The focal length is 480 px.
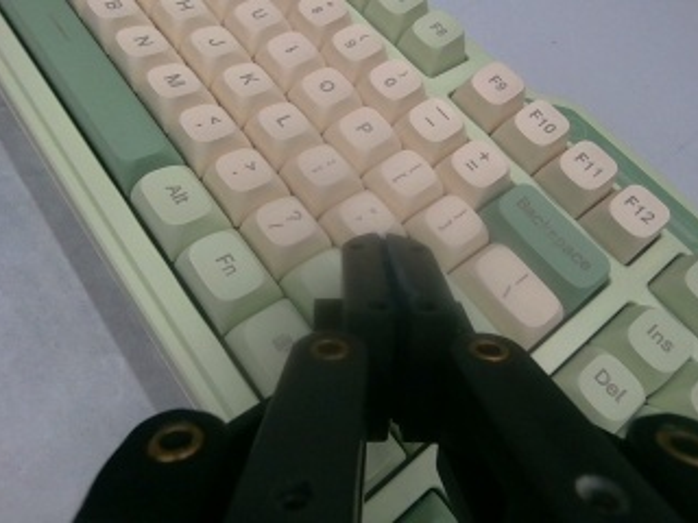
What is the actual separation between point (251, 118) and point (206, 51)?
2.9cm

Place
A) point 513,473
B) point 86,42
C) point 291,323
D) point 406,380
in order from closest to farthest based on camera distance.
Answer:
point 513,473
point 406,380
point 291,323
point 86,42

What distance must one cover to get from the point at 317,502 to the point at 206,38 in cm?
14.2

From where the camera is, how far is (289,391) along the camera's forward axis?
0.063 metres

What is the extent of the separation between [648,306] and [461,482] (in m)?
0.084

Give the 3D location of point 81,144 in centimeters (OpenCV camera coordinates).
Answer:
(-7.3, -3.2, 12.8)

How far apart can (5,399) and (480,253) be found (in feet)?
0.408

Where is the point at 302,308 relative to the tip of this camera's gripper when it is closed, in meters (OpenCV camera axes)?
(-0.019, 0.005, 0.000)

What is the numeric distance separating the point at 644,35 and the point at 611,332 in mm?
218

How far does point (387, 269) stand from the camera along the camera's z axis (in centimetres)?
9.1

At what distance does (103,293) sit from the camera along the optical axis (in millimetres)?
131

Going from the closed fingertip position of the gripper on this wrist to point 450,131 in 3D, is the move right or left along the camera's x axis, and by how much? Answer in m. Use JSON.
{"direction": "right", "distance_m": 0.022}

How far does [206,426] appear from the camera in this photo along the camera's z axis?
60 millimetres

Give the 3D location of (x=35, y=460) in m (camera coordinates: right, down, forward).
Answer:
(-0.073, 0.047, 0.109)

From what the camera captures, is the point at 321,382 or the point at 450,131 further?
the point at 450,131

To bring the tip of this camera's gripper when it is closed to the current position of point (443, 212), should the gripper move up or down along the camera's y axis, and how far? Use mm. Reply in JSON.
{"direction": "up", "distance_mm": 20}

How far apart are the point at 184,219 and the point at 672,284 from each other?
13.0 centimetres

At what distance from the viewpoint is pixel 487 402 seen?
0.062 m

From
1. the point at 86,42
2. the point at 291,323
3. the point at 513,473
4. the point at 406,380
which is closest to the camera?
the point at 513,473

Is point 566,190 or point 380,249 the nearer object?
point 380,249

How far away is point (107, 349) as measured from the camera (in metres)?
0.124

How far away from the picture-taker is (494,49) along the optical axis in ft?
0.739

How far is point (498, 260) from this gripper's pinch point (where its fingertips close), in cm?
3.4

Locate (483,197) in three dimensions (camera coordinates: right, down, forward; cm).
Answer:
(3.8, -1.8, 13.4)

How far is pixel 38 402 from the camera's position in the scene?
0.115 meters

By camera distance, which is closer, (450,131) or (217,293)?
(217,293)

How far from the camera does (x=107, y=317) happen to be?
0.422 feet
